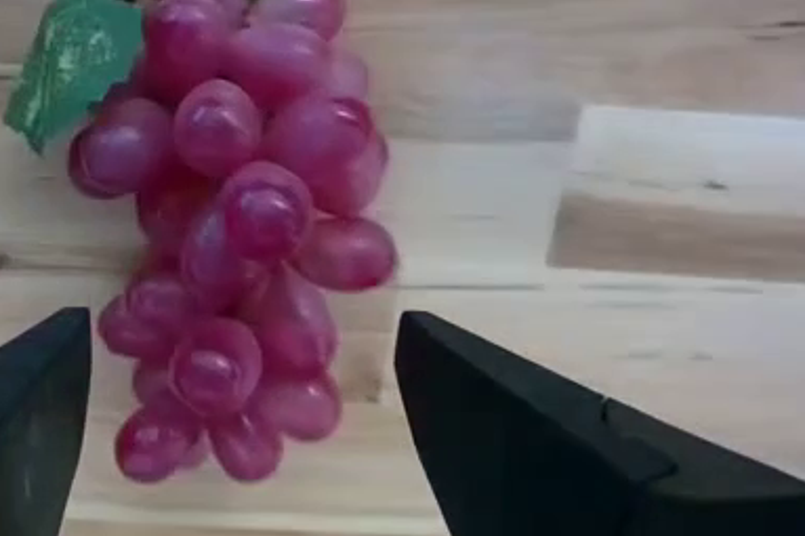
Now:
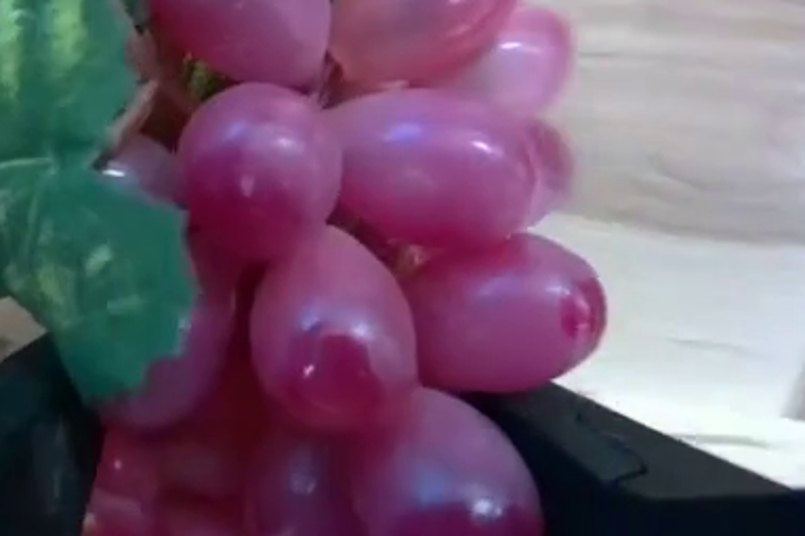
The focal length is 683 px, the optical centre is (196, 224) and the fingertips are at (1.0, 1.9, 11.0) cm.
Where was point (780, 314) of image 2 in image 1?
[525, 190]
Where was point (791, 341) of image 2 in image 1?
[539, 209]
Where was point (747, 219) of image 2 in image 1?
[486, 127]
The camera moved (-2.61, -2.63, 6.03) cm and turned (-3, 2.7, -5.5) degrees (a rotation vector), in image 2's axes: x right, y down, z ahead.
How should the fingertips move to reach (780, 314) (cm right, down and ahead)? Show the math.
Same point in image 1: (525, 190)
Lens distortion: small
With the camera's turn undone = (525, 190) rotated by (3, -2.7, 5.5) degrees = (490, 185)
Shift in x = 490 - 780 = -290 px
Pixels from centre = 490 - 196 = 294 px
Depth = (focal length · move right - pixels from centre · move ahead) / shift = (683 · (-2.61) - 294 · 6.03) / (-290) = (-1782.63 - 1772.82) / (-290) = -3555.45 / (-290) = 12.3 cm
Right of the camera ≈ 10.7 cm
Down from the camera ≈ 1.6 cm
From the fingertips = (right, down, depth) - fingertips = (10.7, 1.6, 12.3) - (1.0, 1.9, 11.0) = (9.7, -0.3, 1.3) cm
Between the fingers? no
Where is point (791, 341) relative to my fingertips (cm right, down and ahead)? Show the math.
Same point in image 1: (539, 209)
Lens distortion: small
With the camera's turn undone = (539, 209) rotated by (3, -2.7, 5.5) degrees = (502, 205)
Shift in x = 502 - 791 = -289 px
Pixels from centre = 502 - 196 = 306 px
Depth = (focal length · move right - pixels from centre · move ahead) / shift = (683 · (-2.61) - 306 · 6.03) / (-289) = (-1782.63 - 1845.18) / (-289) = -3627.81 / (-289) = 12.6 cm
Right of the camera = (x - centre x) · depth / focal length = (791 - 196) · 12.6 / 683 = 11.0 cm
Down from the camera = (y - centre y) · depth / focal length = (341 - 224) · 12.6 / 683 = 2.2 cm
From the fingertips = (right, down, depth) - fingertips = (11.0, 2.2, 12.6) - (1.0, 1.9, 11.0) = (10.0, 0.3, 1.6) cm
Between the fingers? no
